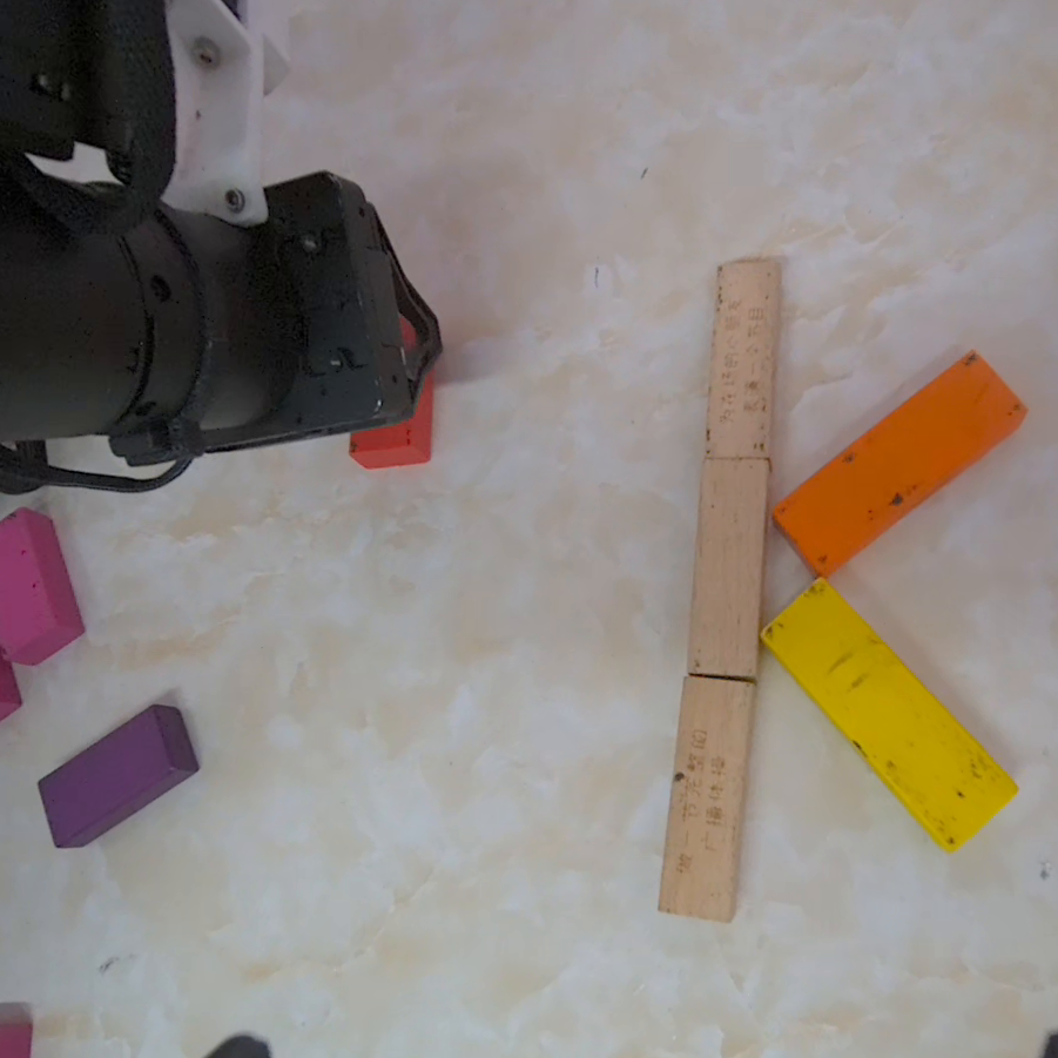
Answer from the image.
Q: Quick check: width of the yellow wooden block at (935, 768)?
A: ~1.1 inches
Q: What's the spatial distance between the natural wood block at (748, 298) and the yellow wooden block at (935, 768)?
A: ~6.9 inches
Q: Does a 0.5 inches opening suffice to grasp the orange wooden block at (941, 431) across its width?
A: No
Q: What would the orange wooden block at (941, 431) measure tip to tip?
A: ~3.6 inches
